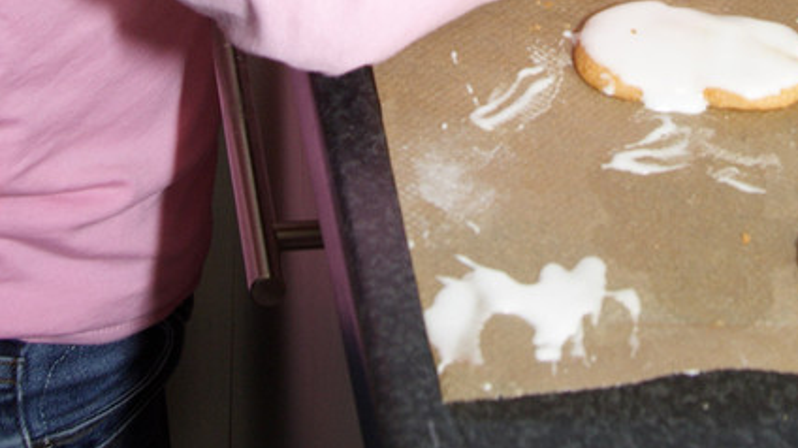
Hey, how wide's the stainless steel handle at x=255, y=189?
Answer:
1.3 centimeters
